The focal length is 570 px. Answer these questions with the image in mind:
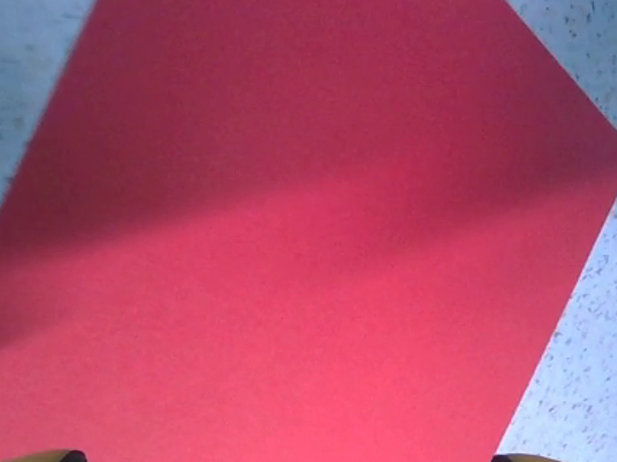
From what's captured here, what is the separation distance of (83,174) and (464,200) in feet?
0.367

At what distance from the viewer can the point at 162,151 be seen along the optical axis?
122 mm

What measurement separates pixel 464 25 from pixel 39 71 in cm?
11.3

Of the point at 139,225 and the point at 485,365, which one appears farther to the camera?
the point at 485,365

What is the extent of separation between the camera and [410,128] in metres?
0.159

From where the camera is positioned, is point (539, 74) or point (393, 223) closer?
point (393, 223)

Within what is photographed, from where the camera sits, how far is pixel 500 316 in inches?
7.74

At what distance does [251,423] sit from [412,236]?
0.070 meters

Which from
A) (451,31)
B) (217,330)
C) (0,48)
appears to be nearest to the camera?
(0,48)

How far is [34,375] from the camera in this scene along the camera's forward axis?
115 millimetres

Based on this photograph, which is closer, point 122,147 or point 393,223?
point 122,147

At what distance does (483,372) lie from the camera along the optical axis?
198mm

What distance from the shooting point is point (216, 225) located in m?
0.132

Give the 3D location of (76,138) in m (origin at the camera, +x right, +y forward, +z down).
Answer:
(-0.046, 0.112, -0.018)

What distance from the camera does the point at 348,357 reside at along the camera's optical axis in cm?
16.2

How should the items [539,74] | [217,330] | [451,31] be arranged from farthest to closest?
[539,74] → [451,31] → [217,330]

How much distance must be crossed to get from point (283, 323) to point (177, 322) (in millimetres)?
30

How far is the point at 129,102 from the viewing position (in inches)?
4.58

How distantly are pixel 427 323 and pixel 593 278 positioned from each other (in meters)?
0.087

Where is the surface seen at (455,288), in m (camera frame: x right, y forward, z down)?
(0.047, 0.181, 0.019)

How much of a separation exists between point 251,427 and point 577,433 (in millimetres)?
165

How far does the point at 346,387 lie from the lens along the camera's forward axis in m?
0.164

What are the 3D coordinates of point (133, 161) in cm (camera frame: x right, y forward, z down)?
(-3.7, 11.9, -1.5)
